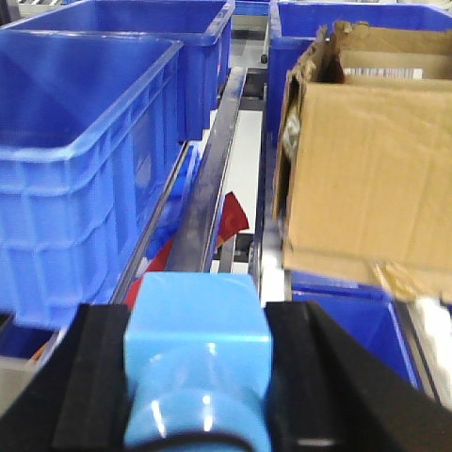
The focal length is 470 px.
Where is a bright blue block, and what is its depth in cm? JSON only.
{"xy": [198, 329], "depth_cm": 9.4}
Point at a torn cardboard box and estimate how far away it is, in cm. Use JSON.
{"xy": [382, 159], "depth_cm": 40.6}
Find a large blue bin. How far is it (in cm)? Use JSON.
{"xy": [35, 159], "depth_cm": 31.9}
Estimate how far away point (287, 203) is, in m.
0.456
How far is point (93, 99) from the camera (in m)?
0.742
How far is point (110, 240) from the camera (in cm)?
43.4
